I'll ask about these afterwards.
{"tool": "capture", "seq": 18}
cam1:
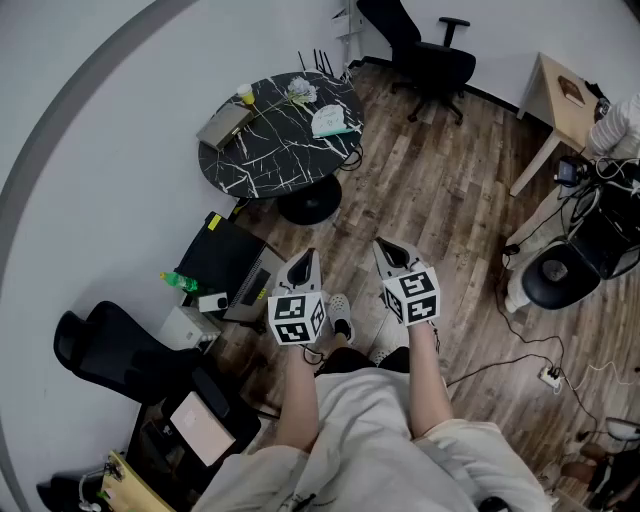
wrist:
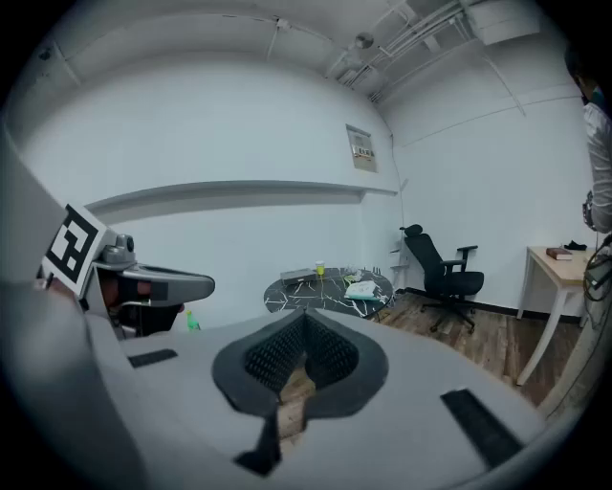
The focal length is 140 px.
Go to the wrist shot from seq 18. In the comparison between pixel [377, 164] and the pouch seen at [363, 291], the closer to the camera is the pouch seen at [363, 291].
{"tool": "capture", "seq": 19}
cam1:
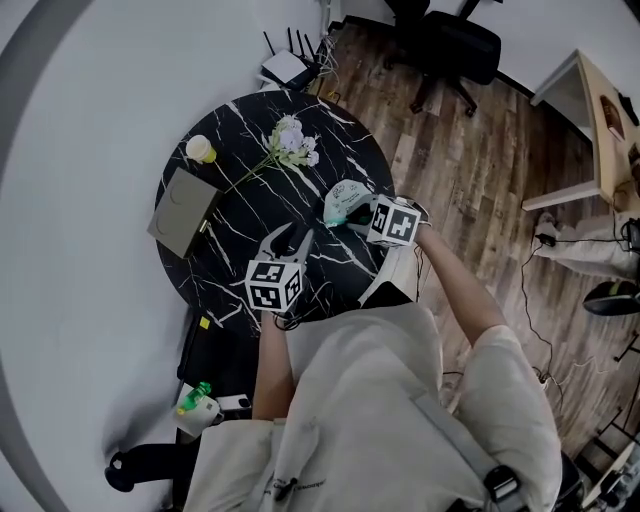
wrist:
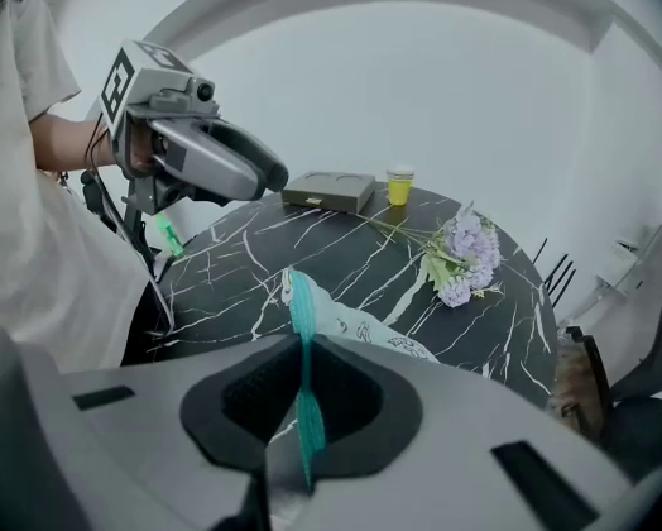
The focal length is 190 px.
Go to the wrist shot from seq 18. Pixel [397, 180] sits 175 cm from the camera.
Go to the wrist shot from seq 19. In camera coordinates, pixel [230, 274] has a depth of 33 cm.
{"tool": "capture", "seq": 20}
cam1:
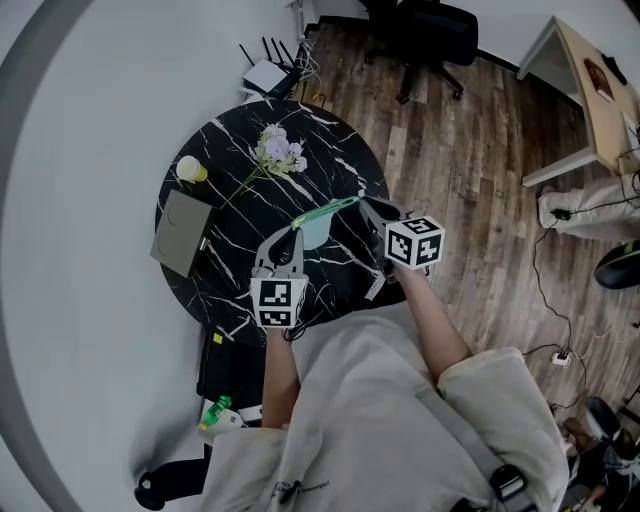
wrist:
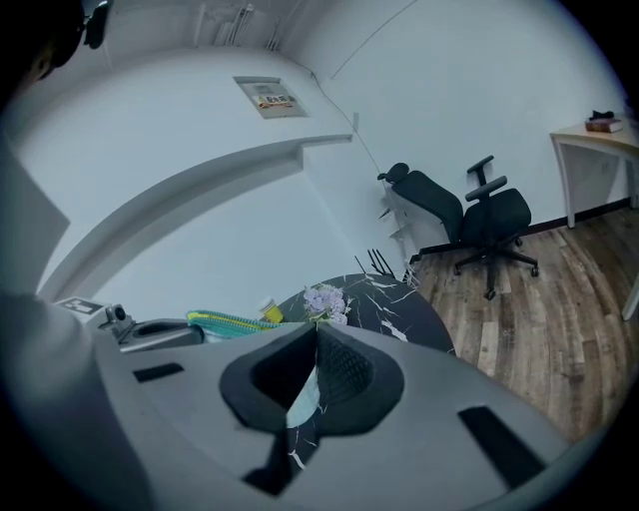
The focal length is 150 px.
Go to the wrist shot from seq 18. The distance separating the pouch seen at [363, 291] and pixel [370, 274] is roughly 37 cm.
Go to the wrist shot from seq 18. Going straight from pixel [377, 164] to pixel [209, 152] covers 174 cm.
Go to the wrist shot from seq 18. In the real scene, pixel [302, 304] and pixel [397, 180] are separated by 204 cm, point to point.
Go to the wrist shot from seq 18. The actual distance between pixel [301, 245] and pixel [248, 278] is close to 53 cm.
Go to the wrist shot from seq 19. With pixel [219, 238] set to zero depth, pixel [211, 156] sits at -33 cm.
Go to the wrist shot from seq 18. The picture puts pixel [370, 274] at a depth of 99 cm.
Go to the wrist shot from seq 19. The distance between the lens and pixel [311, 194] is 49 cm.
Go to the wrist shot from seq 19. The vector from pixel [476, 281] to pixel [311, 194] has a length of 42 cm.
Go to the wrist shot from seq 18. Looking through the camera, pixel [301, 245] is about 128 cm away.
